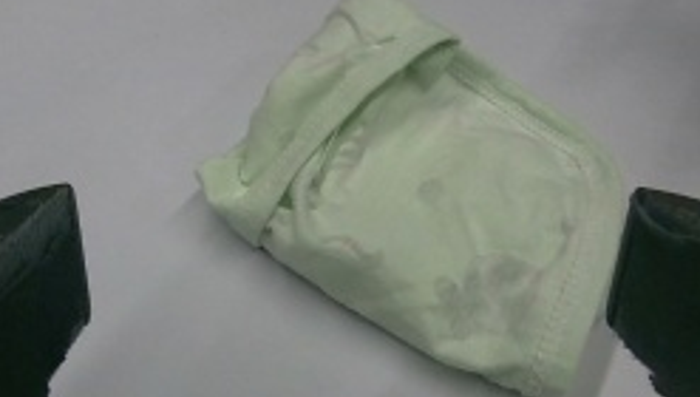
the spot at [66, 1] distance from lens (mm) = 304
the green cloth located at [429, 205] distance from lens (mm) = 181
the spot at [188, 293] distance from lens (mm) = 184
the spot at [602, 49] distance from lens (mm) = 283
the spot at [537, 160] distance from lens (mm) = 204
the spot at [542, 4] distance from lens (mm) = 310
